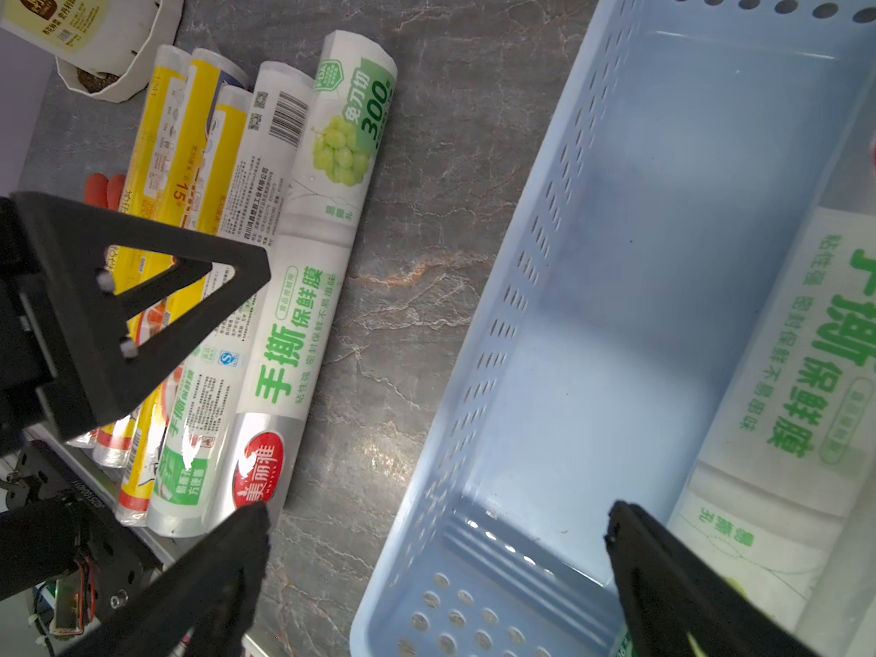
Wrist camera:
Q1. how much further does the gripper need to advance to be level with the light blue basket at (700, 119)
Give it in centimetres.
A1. 15.7 centimeters

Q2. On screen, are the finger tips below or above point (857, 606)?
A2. above

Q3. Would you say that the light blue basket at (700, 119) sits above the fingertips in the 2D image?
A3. yes

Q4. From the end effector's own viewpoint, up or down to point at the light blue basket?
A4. up

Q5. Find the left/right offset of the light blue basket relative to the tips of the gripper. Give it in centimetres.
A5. 14.0 centimeters to the right

